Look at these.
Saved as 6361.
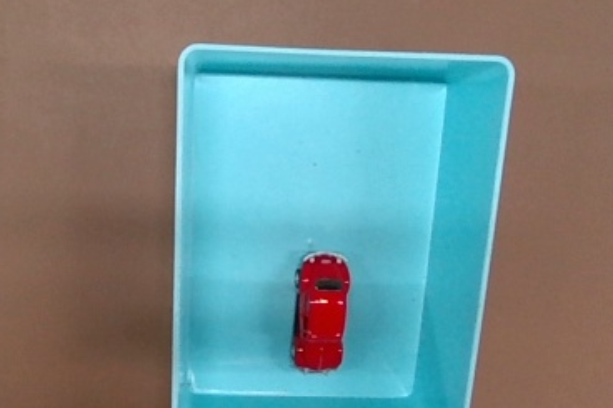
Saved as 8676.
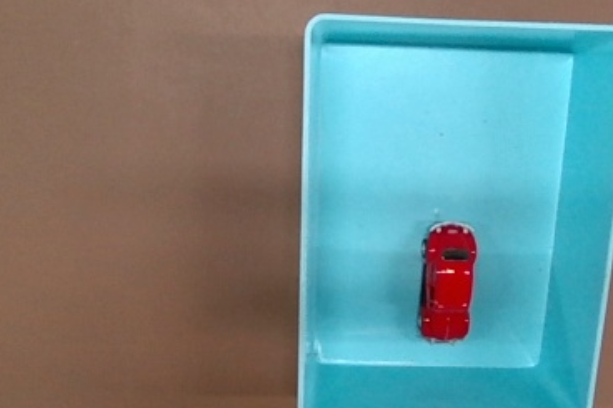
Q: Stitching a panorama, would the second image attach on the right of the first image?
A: no
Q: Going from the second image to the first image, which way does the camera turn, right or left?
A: right
